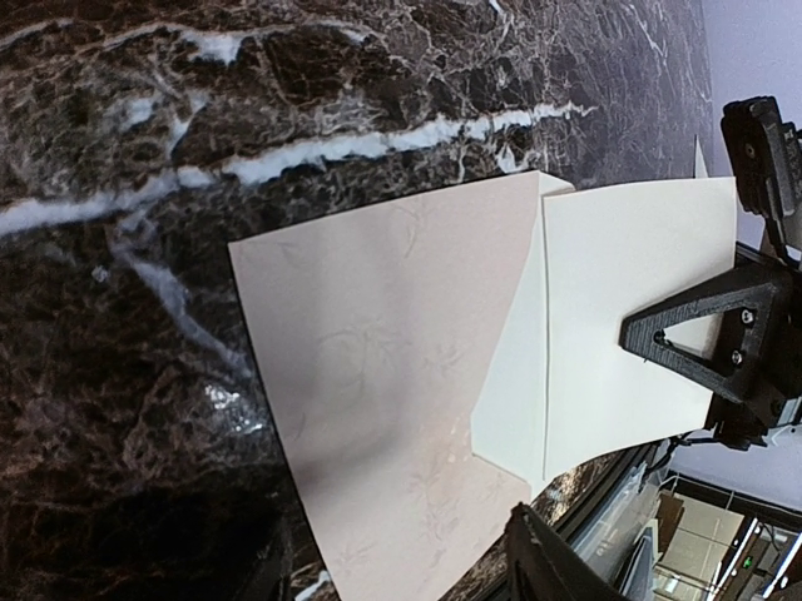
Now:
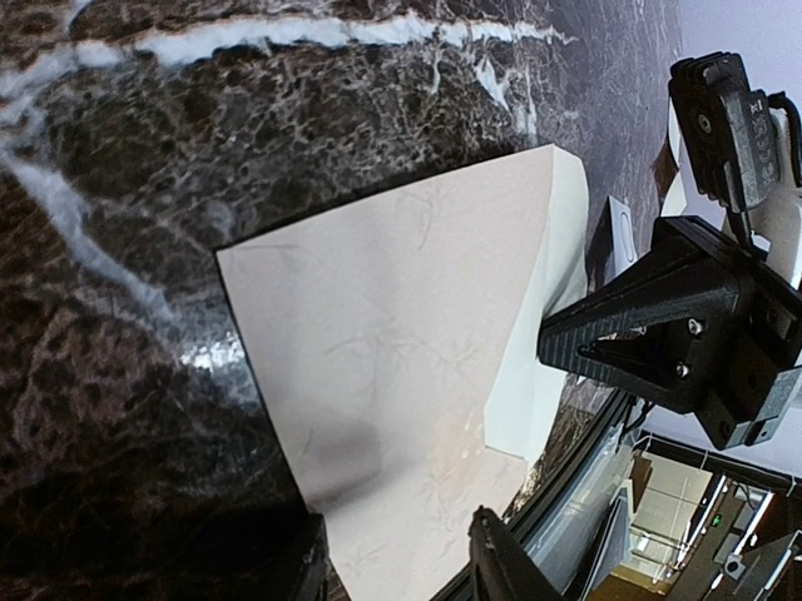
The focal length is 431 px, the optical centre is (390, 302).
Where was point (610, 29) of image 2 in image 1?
[631, 89]
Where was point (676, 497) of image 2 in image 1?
[707, 538]
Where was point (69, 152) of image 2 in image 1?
[176, 253]
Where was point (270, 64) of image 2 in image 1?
[325, 178]
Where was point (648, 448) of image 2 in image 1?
[675, 488]
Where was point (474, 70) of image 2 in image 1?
[495, 158]
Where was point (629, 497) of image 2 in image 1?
[654, 537]
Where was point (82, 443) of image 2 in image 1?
[175, 465]
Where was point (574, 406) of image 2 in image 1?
hidden
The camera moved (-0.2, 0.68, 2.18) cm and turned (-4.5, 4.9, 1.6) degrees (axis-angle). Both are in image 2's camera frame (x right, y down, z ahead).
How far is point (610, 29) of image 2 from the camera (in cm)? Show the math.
In image 1: (631, 89)
Lens distortion: too large to triangulate
Depth by eye: about 18.6 cm
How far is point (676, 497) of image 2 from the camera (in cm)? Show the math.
In image 1: (707, 538)
Lens distortion: too large to triangulate
Depth by eye: about 446.3 cm
